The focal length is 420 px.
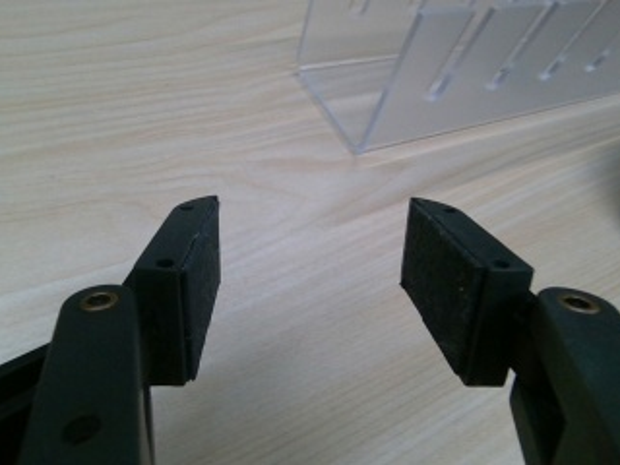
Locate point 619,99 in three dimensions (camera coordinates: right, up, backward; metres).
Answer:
(0.203, 0.088, -0.288)

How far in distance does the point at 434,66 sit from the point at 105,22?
0.551 feet

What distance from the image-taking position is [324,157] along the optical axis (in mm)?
192

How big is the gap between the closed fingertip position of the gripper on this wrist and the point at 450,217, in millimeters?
33

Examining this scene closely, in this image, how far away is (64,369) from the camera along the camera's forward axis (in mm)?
56

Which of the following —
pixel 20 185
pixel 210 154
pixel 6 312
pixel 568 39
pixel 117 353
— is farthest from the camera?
pixel 568 39

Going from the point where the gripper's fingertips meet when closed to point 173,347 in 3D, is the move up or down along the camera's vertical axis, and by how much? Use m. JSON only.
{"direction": "down", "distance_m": 0.020}

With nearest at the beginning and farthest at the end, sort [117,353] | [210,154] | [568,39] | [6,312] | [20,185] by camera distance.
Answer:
[117,353]
[6,312]
[20,185]
[210,154]
[568,39]

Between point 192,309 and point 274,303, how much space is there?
6.8 cm

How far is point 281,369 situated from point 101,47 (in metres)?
0.178

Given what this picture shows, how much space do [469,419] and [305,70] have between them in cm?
17.9

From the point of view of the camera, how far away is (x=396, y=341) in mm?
148

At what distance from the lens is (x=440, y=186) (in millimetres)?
199

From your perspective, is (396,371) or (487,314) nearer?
(487,314)

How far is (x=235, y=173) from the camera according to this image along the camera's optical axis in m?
0.174

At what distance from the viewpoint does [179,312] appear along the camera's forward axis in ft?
0.247

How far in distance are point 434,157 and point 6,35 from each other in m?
0.214

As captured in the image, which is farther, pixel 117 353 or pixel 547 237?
pixel 547 237

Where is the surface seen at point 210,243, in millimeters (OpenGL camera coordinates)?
(-23, -2, -97)

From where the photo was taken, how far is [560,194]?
21.7 cm

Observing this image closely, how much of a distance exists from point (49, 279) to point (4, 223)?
2.8 cm

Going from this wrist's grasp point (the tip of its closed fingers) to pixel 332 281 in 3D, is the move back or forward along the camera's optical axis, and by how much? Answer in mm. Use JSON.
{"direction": "forward", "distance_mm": 43}

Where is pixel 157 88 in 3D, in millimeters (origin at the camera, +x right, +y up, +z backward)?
(-72, 68, -193)

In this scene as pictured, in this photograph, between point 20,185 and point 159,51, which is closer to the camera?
point 20,185

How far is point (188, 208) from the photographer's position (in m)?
0.099

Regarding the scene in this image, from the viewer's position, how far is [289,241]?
16.1cm

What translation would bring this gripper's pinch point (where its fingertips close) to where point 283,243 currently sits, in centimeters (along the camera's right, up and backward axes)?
(-1.3, -0.2, -4.8)
